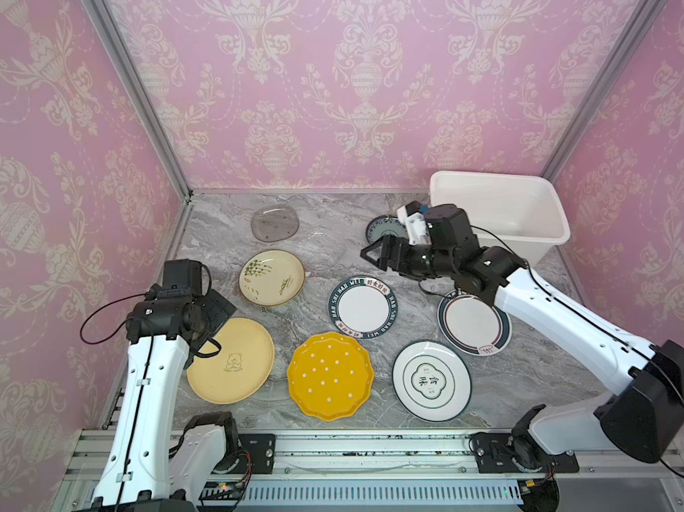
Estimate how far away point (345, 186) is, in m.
1.264
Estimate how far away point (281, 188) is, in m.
1.269
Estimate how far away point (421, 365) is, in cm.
86.7
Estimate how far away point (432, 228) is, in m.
0.606
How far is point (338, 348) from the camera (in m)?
0.888
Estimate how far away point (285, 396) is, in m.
0.828
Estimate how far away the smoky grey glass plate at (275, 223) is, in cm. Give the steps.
Physical size ≈ 14.6 cm
Edge pixels: (251, 223), (299, 223)
Size in the image = 299 − 251 = 48 px
Focal length ≈ 370 px
Depth = focal length × physical size / size in the image = 370 × 14.6 / 48 = 112.5 cm
